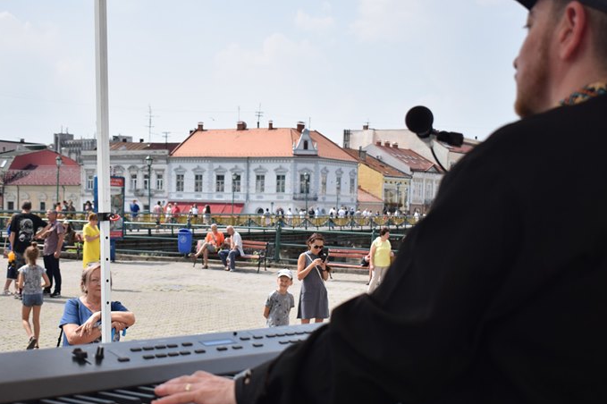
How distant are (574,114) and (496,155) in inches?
6.5

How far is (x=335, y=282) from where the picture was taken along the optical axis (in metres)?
23.1

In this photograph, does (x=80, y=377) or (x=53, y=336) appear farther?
(x=53, y=336)

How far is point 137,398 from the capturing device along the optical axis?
68.1 inches

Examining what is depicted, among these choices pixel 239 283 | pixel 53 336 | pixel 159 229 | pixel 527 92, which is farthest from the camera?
pixel 159 229

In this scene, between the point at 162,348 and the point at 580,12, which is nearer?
the point at 580,12

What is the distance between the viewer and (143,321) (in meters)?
15.4

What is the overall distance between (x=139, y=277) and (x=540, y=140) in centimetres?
2307

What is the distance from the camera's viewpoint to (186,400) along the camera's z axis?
5.52 feet

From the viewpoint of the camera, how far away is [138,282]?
73.2ft

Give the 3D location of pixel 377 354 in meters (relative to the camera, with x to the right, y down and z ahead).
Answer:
(0.12, 0.25, 1.38)

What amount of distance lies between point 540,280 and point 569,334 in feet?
0.32

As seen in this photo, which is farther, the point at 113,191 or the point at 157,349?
the point at 113,191

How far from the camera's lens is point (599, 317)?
133 cm

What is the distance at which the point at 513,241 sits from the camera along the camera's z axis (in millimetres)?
1343

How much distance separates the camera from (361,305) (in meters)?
1.44

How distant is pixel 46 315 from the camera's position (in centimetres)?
1575

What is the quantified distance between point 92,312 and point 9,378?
5.43 metres

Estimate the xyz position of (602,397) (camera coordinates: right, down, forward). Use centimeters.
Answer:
(47, 31, 134)

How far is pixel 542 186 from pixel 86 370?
1093mm

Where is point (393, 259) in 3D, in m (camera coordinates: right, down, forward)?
(0.16, 0.10, 1.48)

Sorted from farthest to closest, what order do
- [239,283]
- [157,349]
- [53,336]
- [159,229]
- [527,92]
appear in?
[159,229] → [239,283] → [53,336] → [157,349] → [527,92]

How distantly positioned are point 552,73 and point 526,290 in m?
0.46
